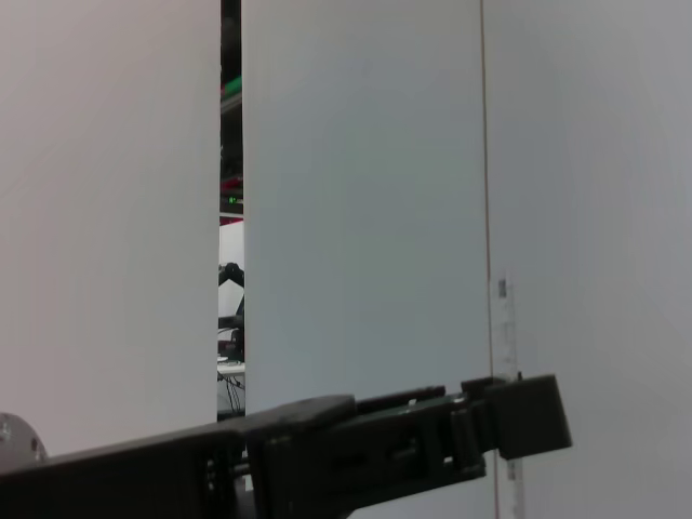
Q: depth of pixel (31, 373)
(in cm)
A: Roughly 69.6 cm from the viewpoint.
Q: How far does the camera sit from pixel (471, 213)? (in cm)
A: Somewhere near 54.0 cm.
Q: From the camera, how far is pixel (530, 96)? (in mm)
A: It's 499 mm away.
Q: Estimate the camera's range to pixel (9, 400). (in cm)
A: Roughly 68.2 cm from the viewpoint.
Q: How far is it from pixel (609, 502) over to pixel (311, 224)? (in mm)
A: About 411 mm apart.
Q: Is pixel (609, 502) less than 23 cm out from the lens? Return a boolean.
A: False
